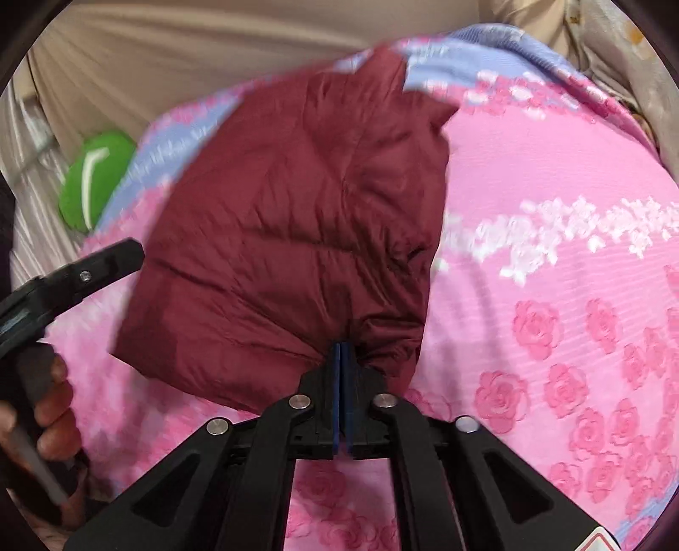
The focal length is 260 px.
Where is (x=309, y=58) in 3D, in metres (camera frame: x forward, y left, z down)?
(0.463, 0.078, -0.551)

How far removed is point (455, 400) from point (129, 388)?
0.974 ft

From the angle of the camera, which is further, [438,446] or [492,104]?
[492,104]

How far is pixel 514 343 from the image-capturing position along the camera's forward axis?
132mm

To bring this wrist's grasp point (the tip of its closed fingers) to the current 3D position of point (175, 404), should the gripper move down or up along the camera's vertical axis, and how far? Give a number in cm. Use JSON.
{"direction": "down", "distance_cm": 6.4}

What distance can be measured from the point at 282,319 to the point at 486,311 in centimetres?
12.4

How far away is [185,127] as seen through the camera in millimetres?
535

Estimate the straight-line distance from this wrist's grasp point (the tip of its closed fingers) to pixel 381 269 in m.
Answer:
0.048

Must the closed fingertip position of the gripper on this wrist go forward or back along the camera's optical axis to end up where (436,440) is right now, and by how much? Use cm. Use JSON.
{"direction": "back", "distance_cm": 6.6}

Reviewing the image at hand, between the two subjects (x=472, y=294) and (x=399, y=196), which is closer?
(x=399, y=196)

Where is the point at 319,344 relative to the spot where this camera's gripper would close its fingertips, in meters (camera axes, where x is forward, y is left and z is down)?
(0.006, 0.012, -0.005)

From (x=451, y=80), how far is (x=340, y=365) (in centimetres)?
46.9

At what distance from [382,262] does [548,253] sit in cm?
13.9

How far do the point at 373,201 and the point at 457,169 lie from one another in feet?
0.487

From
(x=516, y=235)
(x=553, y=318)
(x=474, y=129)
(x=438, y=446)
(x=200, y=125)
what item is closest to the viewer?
(x=438, y=446)

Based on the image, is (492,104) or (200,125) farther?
(200,125)

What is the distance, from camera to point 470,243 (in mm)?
177

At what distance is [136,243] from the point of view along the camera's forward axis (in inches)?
4.14

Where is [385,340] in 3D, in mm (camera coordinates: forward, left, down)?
(122, -21, 27)

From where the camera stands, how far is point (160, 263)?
150 mm

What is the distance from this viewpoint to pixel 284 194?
14.2 cm

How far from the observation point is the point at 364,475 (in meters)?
0.117

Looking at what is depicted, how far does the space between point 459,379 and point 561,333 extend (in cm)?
7.9

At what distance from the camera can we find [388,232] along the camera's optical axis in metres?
0.125

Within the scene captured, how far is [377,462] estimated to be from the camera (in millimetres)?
121

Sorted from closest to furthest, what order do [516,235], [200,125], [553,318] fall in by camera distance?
[553,318] → [516,235] → [200,125]

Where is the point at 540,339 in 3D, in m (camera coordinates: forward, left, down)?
(0.127, -0.124, 0.035)
